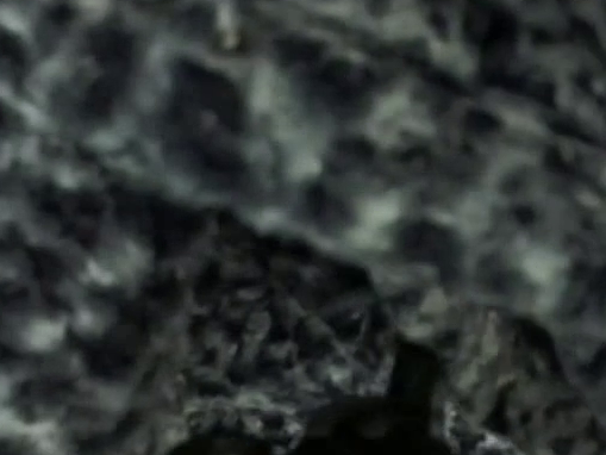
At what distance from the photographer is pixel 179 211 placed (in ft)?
0.433

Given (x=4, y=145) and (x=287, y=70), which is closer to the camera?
(x=287, y=70)

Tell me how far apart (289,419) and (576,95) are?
135 mm

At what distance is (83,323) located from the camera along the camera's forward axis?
132 mm

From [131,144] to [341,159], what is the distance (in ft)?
0.078

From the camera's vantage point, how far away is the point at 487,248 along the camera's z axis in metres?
0.097

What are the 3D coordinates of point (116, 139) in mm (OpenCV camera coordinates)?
(-20, -10, 103)

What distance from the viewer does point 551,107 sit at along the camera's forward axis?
99 mm

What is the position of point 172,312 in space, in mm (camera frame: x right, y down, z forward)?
(-19, 13, 140)

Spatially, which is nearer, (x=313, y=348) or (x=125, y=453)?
(x=125, y=453)

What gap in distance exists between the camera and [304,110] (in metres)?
0.095

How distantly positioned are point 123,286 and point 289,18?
5.3cm

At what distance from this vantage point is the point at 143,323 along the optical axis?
0.136 metres

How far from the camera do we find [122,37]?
0.100 metres

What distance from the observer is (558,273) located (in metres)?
0.097

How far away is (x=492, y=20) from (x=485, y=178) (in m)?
0.018

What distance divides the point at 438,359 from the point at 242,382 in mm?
80

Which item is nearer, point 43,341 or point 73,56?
point 73,56

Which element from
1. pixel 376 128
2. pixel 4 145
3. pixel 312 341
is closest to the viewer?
pixel 376 128

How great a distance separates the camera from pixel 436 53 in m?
0.097

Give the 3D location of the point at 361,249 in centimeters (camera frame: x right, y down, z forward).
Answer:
(0.7, 0.2, 9.8)

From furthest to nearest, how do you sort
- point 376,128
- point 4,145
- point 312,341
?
point 312,341
point 4,145
point 376,128

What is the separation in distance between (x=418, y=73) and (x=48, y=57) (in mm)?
40
